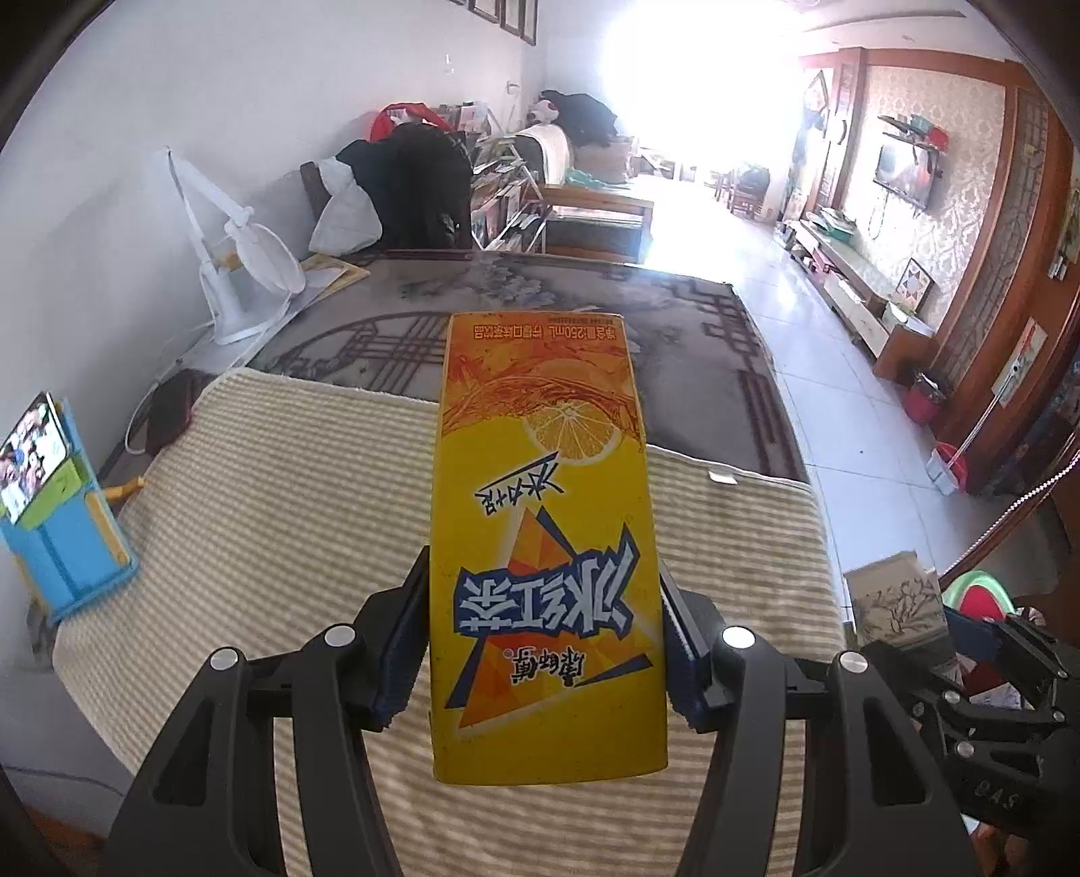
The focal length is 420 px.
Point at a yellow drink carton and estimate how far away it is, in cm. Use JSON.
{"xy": [540, 540], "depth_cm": 9.6}
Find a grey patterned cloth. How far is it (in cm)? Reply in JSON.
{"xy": [540, 297], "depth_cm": 57.3}
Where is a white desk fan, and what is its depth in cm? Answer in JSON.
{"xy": [249, 264], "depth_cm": 45.4}
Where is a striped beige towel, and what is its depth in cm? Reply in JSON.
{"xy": [269, 512], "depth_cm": 31.9}
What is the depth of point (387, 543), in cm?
30.8
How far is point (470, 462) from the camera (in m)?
0.10
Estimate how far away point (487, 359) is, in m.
0.12
